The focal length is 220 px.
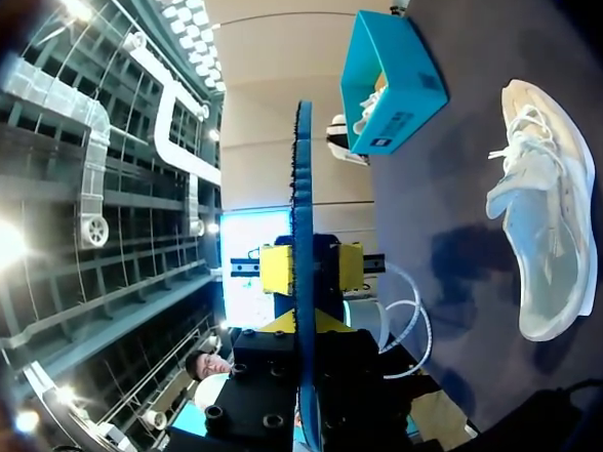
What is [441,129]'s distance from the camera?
0.360 metres

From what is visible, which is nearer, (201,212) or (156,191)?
(156,191)

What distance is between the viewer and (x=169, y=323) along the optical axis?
551.8 cm

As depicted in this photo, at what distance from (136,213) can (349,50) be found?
6224 mm

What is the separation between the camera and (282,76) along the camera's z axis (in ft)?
6.412

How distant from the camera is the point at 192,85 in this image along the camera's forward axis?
4892 millimetres

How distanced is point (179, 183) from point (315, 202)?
5857mm

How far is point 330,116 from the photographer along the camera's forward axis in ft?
6.469

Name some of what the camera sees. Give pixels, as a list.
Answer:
- shoe (544, 226)

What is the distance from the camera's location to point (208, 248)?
719.7cm

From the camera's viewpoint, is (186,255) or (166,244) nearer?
(166,244)

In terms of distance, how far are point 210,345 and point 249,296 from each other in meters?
6.959

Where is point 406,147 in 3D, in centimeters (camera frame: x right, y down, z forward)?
(29.9, -22.8, 53.7)

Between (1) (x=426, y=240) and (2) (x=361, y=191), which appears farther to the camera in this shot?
(2) (x=361, y=191)

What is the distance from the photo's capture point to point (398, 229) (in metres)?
0.660

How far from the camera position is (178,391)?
474.7 cm

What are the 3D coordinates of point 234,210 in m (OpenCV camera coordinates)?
(-0.655, -0.152, 2.037)

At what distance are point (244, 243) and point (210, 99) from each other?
20.914 ft
